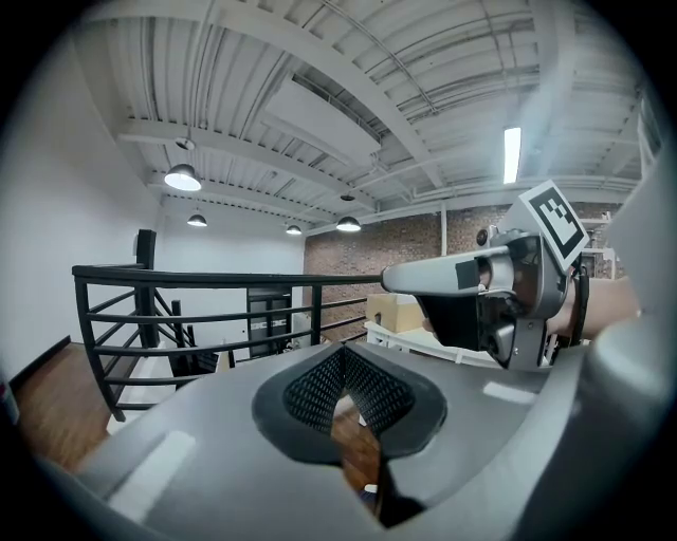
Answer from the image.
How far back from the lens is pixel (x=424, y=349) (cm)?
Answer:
Pixel (x=424, y=349) has a depth from the camera of 60.3 cm.
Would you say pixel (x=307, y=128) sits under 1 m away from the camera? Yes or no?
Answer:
no
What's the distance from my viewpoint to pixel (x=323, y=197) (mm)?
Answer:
The range from the camera to pixel (x=323, y=197) is 4242 mm.
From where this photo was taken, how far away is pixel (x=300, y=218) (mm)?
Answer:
In camera coordinates, pixel (x=300, y=218) has a depth of 6221 mm.
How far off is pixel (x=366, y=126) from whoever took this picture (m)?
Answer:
Pixel (x=366, y=126) is at a depth of 1.603 m.
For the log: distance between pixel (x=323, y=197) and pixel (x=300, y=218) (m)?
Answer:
As the crow flies, pixel (x=323, y=197) to pixel (x=300, y=218) is 2.255 m.
